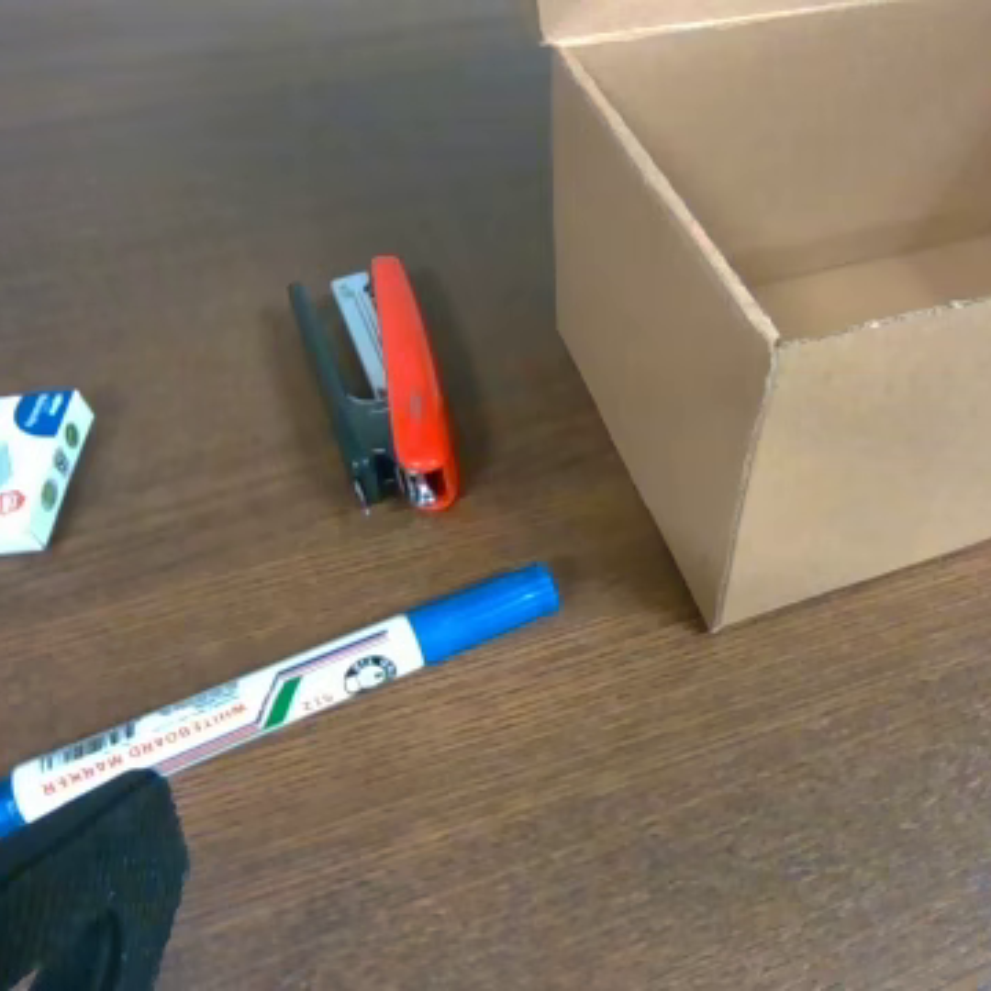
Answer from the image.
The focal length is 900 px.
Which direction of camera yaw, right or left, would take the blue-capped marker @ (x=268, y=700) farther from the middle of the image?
right
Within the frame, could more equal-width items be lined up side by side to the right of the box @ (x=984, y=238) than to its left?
no
